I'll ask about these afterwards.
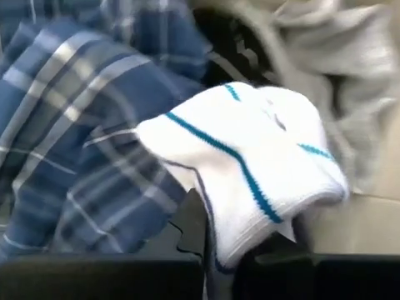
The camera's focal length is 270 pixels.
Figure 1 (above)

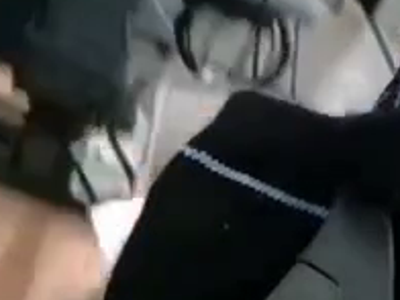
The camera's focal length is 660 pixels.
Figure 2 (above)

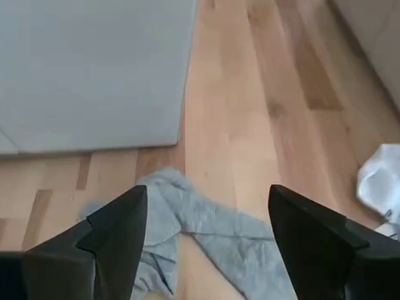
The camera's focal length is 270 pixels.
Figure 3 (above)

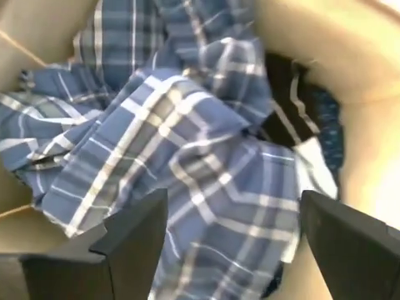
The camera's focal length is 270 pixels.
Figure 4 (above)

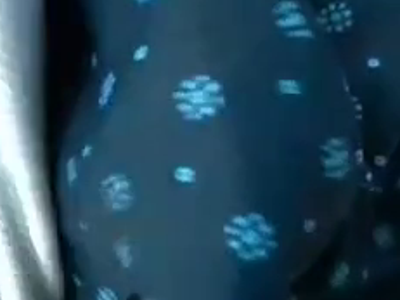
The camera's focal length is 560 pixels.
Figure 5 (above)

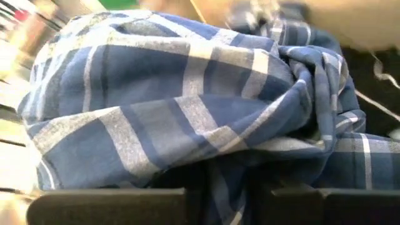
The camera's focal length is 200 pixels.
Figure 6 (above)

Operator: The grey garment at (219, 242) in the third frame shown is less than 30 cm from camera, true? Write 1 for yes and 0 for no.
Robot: 1
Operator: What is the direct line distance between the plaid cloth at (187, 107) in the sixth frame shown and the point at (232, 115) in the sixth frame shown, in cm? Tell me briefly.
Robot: Straight line: 1.5 cm.
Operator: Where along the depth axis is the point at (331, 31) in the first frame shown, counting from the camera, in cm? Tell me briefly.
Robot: The depth is 27.0 cm.
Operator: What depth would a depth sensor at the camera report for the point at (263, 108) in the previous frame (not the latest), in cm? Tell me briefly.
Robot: Maybe 8.1 cm.
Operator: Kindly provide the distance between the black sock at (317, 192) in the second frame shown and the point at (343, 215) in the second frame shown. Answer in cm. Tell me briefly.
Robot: Best guess: 2.3 cm.
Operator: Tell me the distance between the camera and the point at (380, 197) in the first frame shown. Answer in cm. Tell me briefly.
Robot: I'd say 30.3 cm.
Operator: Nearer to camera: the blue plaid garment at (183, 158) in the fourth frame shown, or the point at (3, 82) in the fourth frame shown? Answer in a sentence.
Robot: The closer one is the blue plaid garment at (183, 158) in the fourth frame shown.
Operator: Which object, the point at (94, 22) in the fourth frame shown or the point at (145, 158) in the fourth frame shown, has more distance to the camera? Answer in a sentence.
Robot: I think the point at (94, 22) in the fourth frame shown.
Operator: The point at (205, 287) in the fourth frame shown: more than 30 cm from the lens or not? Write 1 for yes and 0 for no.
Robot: 0
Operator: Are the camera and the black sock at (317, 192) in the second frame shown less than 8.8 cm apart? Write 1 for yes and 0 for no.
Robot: 0
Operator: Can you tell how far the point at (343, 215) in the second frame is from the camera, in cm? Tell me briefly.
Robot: Its depth is about 8.8 cm.
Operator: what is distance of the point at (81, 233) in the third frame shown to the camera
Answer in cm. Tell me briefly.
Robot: It's 6.4 cm away.
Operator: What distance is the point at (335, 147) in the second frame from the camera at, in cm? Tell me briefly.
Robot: 10.8 cm from the camera.
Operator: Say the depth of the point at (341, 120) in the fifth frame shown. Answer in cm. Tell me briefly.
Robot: It's about 8.6 cm away.
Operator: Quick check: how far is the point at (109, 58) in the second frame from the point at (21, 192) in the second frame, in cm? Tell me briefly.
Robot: That's roughly 15.0 cm.
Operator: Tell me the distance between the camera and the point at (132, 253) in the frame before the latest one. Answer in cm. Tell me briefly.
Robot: Close to 8.4 cm.
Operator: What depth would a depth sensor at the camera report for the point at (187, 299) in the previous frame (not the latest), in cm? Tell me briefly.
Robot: Roughly 7.8 cm.
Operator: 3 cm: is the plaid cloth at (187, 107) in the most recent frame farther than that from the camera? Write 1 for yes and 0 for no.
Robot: 1
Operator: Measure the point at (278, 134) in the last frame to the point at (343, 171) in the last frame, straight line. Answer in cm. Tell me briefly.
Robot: 4.1 cm or so.
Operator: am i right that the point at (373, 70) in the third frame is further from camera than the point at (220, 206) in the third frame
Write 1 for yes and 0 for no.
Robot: 1
